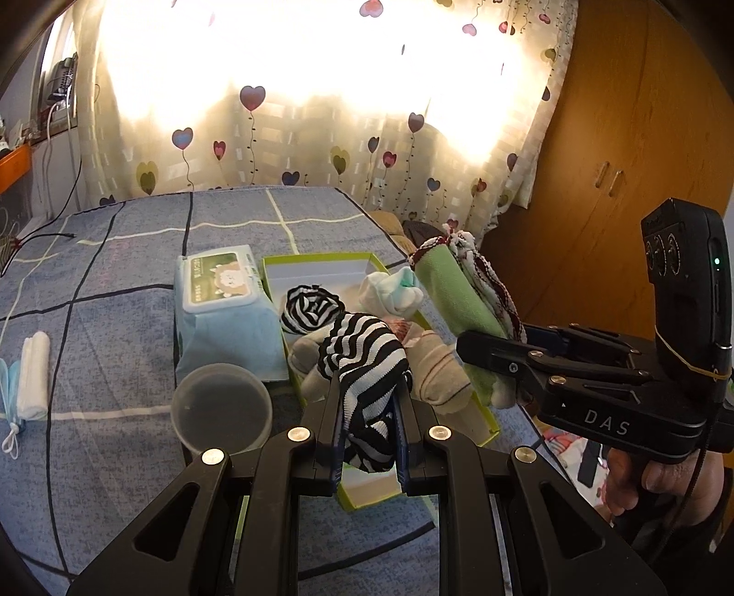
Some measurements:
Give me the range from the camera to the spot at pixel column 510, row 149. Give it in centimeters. That's 70.7 cm.
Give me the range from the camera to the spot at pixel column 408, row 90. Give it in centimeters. That's 60.5 cm.
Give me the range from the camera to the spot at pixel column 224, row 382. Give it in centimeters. That's 17.0 cm.
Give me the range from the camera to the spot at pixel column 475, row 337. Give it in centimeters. That's 14.6 cm.
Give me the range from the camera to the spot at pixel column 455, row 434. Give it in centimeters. That's 7.7 cm.
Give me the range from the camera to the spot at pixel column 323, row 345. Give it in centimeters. That's 14.0 cm.
